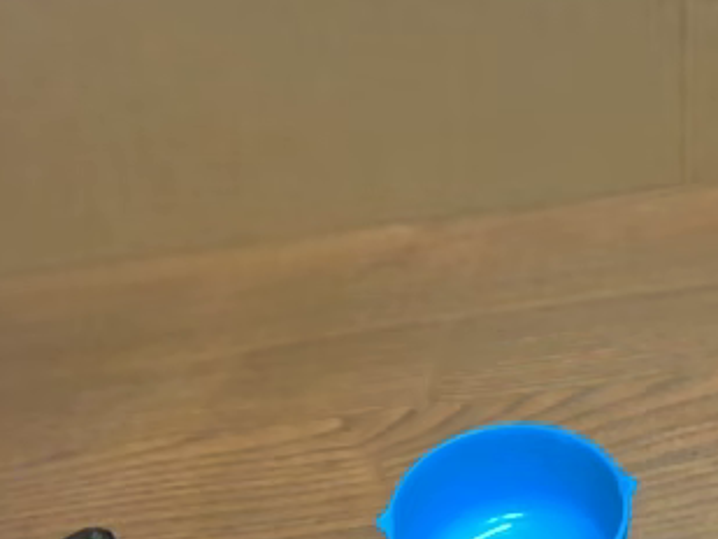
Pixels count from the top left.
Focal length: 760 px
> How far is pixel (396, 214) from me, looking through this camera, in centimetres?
It's roughly 62.7 cm from the lens.
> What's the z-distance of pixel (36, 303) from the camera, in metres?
Maybe 0.636 m.
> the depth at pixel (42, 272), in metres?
Its depth is about 0.688 m.
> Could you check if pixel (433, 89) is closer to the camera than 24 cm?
no
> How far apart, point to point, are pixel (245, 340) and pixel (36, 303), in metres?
Roughly 0.215 m.
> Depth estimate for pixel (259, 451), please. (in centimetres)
Approximately 40.0 cm.
